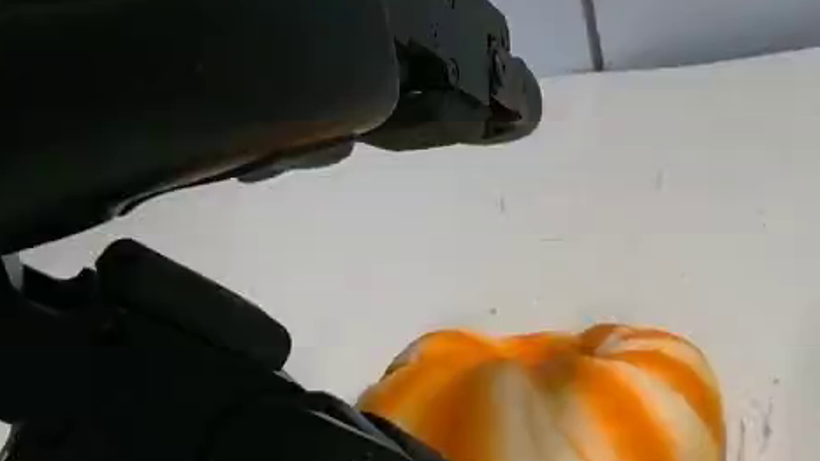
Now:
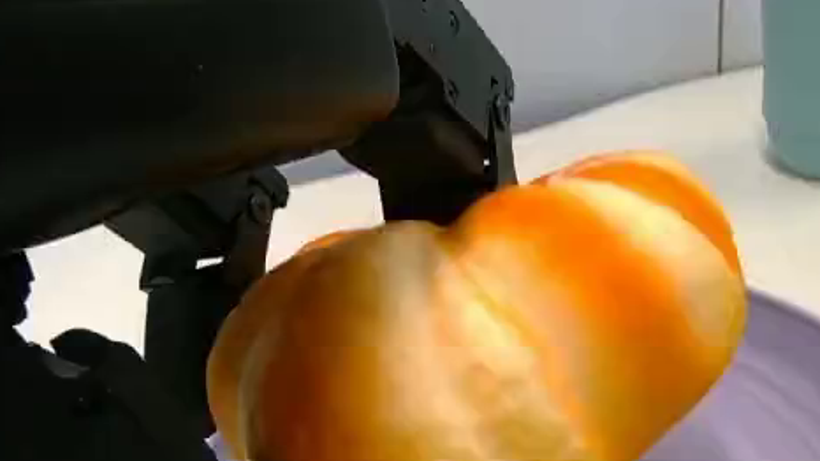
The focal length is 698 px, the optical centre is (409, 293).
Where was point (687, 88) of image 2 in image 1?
out of view
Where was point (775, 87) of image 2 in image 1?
out of view
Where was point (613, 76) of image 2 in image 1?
out of view
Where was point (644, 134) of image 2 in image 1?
out of view
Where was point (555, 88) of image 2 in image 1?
out of view
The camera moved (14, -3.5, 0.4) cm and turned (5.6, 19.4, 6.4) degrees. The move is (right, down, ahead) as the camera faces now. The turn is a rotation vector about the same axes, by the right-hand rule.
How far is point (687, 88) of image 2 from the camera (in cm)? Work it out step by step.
Match in image 1: out of view, so can't triangulate
Depth by eye ≈ 44.0 cm
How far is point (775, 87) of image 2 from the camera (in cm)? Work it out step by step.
Match in image 1: out of view, so can't triangulate
Depth by eye ≈ 31.1 cm
